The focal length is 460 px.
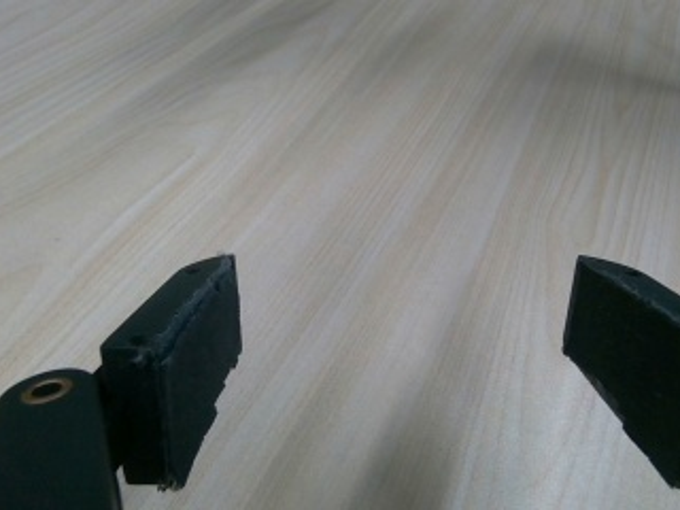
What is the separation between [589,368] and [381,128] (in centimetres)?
15.4

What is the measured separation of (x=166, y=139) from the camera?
0.203 m

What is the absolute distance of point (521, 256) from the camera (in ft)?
0.573

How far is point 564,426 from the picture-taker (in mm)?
136

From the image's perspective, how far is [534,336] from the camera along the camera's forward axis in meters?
0.154

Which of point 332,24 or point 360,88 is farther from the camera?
point 332,24

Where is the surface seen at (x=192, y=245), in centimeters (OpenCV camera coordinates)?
(-5.3, -0.3, 17.0)

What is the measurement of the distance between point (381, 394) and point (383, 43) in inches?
8.04

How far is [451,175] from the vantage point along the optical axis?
0.200 meters

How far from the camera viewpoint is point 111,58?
0.236m

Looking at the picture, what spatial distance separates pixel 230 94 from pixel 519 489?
202 mm

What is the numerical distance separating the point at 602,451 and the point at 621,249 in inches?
3.33

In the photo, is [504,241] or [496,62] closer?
[504,241]

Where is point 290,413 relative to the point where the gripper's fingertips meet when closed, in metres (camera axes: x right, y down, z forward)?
(-0.030, 0.039, 0.023)

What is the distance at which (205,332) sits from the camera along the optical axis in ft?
0.256

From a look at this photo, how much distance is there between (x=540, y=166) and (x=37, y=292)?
20.4 centimetres

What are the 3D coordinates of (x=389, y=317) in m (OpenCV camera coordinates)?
(0.017, 0.021, 0.156)

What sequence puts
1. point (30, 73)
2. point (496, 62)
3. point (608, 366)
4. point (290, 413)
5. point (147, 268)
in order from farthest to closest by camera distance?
1. point (496, 62)
2. point (30, 73)
3. point (147, 268)
4. point (290, 413)
5. point (608, 366)

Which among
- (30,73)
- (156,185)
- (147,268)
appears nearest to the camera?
(147,268)

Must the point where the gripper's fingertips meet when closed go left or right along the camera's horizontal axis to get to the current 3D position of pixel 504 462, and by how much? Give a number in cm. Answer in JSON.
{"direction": "right", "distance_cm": 3.2}

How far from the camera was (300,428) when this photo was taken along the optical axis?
0.436ft

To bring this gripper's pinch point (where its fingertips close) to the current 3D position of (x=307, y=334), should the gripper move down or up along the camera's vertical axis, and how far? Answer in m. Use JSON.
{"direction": "down", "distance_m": 0.018}

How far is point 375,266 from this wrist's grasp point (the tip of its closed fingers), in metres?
0.056

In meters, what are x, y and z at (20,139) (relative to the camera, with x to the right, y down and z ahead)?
(-0.133, -0.048, 0.198)

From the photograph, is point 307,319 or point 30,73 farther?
point 30,73

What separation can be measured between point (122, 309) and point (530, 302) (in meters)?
0.139

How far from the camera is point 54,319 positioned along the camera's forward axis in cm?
14.9
